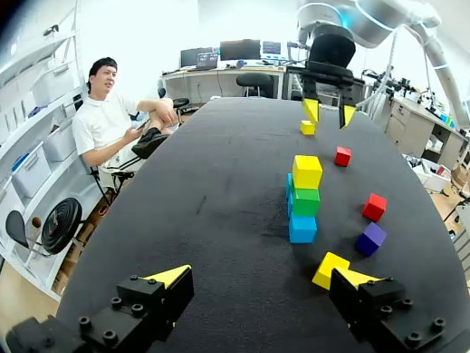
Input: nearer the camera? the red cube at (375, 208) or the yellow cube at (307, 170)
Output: yellow cube
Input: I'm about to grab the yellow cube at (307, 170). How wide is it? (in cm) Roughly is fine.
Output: 4
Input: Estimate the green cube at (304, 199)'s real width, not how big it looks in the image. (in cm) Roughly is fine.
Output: 3
